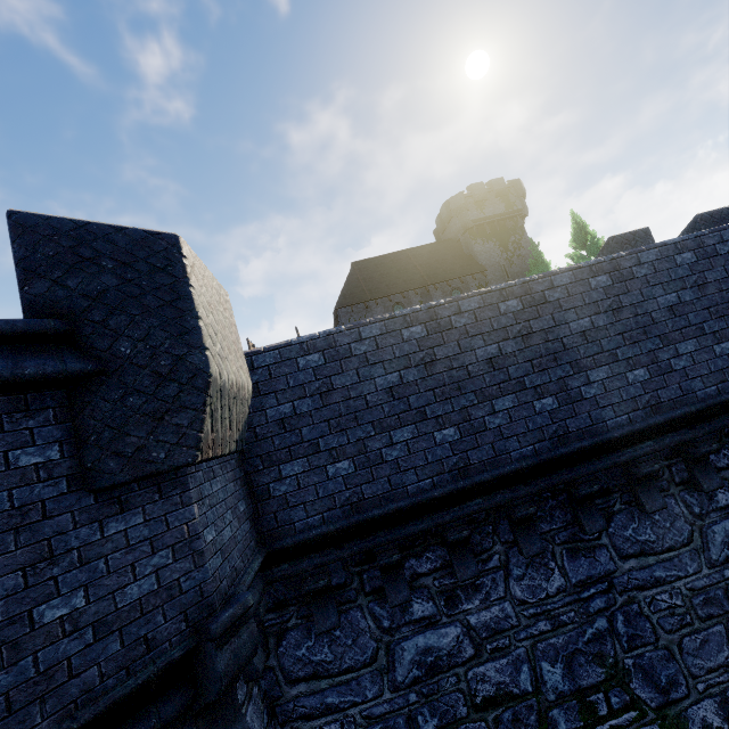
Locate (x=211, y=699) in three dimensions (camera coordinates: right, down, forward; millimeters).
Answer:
(-1134, 2482, 2697)

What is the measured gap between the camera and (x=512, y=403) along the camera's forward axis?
16.8 feet

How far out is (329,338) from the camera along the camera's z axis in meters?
5.08

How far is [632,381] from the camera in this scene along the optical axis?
210 inches

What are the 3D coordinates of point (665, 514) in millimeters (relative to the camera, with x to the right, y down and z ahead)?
(4591, 2283, 5555)

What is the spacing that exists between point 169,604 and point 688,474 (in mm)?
7143

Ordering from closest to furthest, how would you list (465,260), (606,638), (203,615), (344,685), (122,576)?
(122,576), (203,615), (344,685), (606,638), (465,260)

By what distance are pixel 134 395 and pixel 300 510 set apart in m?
2.75

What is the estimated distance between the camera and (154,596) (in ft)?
8.69

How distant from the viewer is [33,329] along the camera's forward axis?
2.52 m

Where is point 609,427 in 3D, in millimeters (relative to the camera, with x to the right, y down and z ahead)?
(3491, 899, 5184)

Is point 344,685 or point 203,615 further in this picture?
point 344,685

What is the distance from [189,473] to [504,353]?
4234 mm

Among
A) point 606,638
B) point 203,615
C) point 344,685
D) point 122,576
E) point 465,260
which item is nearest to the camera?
point 122,576

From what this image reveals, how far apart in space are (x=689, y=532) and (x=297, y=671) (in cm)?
606

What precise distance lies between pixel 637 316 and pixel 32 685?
7388 millimetres

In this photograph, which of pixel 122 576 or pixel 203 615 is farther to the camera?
pixel 203 615

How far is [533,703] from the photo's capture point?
4.99m

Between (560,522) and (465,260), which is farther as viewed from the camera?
(465,260)

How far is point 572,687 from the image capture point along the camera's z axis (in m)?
5.06

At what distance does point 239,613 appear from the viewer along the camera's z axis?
2.98m

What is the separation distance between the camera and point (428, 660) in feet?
16.3

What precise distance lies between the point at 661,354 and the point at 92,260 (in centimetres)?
704
